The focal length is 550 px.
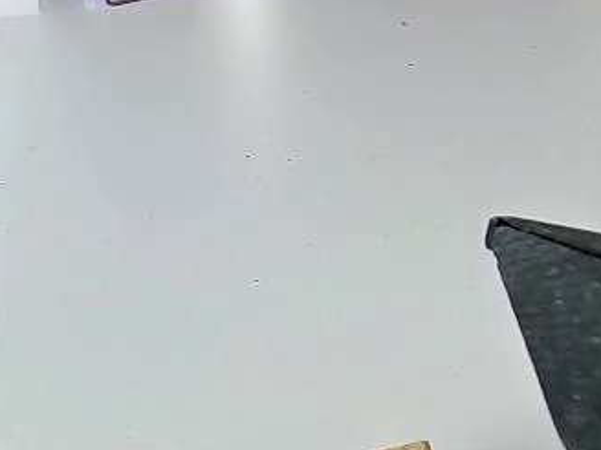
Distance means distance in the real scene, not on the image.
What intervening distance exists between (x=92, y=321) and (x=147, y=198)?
0.272 feet

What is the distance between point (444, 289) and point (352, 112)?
15.1cm

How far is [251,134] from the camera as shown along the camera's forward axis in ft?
1.056

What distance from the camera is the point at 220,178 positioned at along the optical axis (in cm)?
28.4

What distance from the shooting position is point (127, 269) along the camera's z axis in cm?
22.8

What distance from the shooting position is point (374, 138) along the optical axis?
12.36 inches

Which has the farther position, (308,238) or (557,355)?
(308,238)

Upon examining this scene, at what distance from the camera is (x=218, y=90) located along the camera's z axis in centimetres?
37.1

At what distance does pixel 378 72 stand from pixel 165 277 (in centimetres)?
23.1

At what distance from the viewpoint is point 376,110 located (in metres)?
0.340

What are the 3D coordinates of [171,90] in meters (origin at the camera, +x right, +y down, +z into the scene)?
(-0.090, -0.094, 0.374)

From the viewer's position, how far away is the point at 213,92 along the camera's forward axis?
1.218 feet

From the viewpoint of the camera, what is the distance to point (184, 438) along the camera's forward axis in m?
0.168

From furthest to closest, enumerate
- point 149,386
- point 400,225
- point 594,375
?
1. point 400,225
2. point 149,386
3. point 594,375

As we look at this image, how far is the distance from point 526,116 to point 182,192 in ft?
0.640

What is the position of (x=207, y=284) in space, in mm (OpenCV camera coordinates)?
(-37, 24, 222)

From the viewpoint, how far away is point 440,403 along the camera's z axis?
0.597ft

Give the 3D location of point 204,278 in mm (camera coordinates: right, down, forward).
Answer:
(-39, 22, 224)

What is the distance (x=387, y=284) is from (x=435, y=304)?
0.018 meters

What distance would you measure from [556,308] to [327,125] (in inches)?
9.97

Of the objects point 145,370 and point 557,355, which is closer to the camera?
point 557,355

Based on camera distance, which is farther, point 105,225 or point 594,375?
point 105,225

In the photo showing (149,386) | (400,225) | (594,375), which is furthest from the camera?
(400,225)
